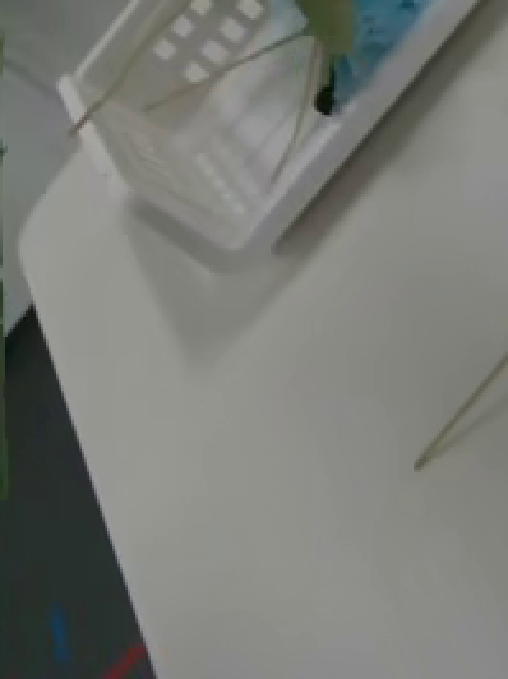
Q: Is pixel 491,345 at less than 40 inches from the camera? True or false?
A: true
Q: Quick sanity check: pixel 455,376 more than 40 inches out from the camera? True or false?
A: false
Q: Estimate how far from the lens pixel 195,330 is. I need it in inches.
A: about 29.5 inches
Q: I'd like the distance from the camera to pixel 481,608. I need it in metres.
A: about 0.470 metres
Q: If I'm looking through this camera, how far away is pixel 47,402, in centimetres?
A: about 252.7 centimetres
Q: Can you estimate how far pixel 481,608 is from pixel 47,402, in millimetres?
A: about 2145 millimetres
